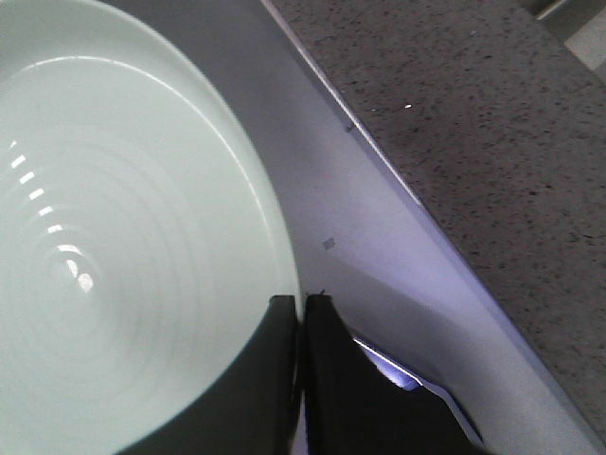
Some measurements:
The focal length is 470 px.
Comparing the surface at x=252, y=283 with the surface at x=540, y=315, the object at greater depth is the surface at x=540, y=315.
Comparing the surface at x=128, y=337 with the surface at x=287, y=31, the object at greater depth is the surface at x=287, y=31.
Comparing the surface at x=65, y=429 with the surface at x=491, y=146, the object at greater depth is the surface at x=491, y=146.
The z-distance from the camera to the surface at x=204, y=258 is 0.14 metres.
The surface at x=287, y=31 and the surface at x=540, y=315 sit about 0.20 metres from each other.
